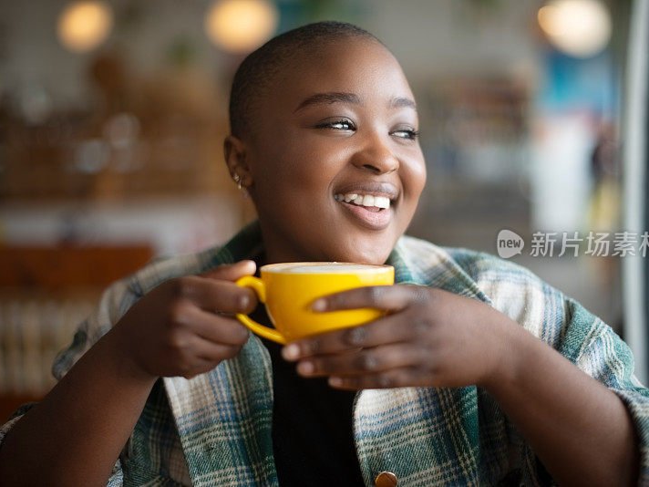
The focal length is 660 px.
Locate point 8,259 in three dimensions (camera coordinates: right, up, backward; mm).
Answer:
(-932, -47, -1963)

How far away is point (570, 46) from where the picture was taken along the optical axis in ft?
12.2

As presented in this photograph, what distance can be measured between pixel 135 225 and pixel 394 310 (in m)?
3.18

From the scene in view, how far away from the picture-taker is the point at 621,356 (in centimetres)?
91

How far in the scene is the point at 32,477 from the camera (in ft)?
2.84

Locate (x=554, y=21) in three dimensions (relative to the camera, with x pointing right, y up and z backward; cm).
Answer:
(126, 122, -361)

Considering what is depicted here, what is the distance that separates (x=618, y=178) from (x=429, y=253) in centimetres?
55

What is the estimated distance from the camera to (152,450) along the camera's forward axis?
104cm

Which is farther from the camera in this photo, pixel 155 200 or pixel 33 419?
pixel 155 200

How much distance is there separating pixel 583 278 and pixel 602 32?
2120mm

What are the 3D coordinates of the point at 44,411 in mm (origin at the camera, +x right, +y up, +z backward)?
(-367, -220, -869)

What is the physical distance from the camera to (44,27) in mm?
5155

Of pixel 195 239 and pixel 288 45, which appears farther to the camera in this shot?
pixel 195 239

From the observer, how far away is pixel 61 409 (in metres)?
0.85

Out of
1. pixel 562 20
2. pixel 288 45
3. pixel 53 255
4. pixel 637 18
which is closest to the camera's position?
pixel 288 45

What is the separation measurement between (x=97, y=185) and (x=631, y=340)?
2949 millimetres

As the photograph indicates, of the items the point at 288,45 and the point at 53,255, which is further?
the point at 53,255

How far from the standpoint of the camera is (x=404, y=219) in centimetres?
101

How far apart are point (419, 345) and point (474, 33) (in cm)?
500

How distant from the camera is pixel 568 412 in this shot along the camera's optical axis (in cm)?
76

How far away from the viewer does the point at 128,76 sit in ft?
17.0

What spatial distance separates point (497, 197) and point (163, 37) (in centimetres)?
293

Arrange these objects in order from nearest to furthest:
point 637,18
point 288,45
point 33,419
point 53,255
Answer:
point 33,419 → point 288,45 → point 637,18 → point 53,255
